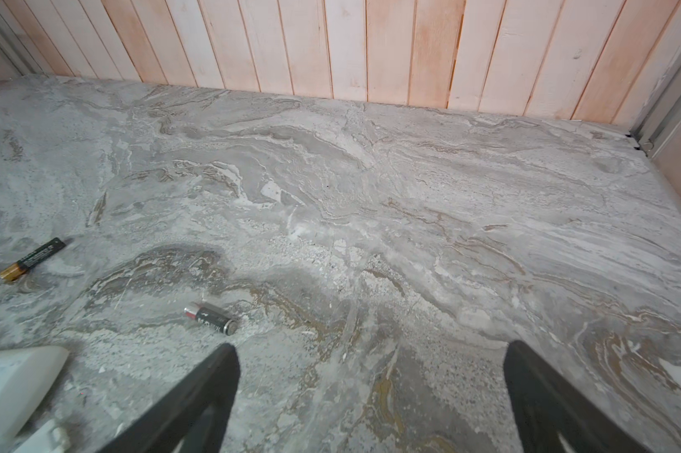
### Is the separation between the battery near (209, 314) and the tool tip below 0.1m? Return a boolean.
False

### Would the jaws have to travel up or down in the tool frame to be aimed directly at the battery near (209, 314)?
Down

